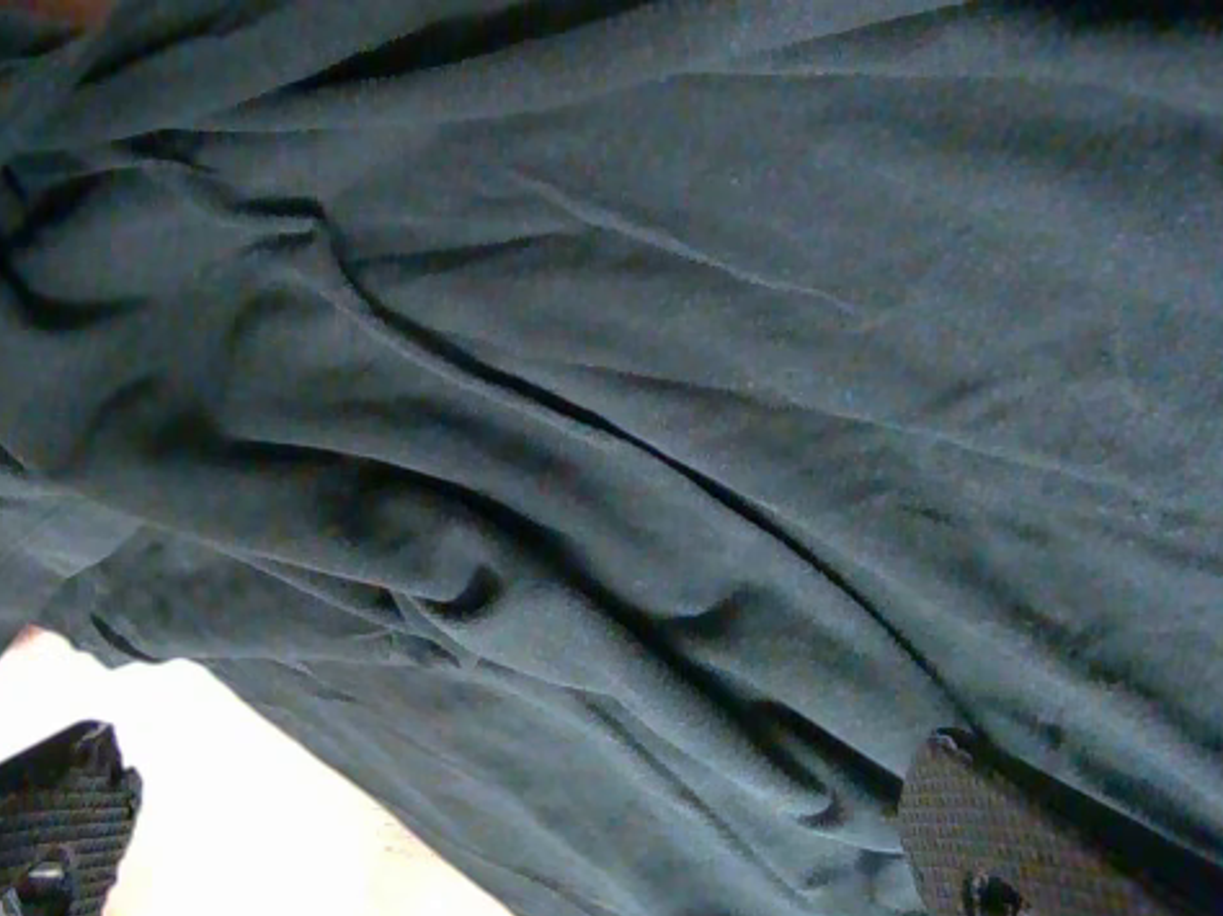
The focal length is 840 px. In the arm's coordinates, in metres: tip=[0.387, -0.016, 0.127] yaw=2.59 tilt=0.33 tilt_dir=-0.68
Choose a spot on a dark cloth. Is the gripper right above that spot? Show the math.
Dark cloth: at (664, 388)
Spot straight below the gripper: (686, 412)
Gap right in the picture: about -0.006 m
Gap up in the picture: about 0.006 m
Picture right, in the arm's axes = (cos(yaw), sin(yaw)) = (cos(2.59), sin(2.59)) = (-0.852, 0.524)
Picture up, in the arm's axes = (-sin(yaw), cos(yaw)) = (-0.524, -0.852)
Move = gap right * picture right + gap up * picture up = -0.006 * (-0.852, 0.524) + 0.006 * (-0.524, -0.852) = (0.002, -0.008) m
Goal = tip + move = (0.387, -0.016) + (0.002, -0.008) = (0.389, -0.024) m
Length of the move = sqrt(0.002^2 + (-0.008)^2) = 0.008 m
Lined up (within 0.02 m)? 0.008 < 0.02, so yes
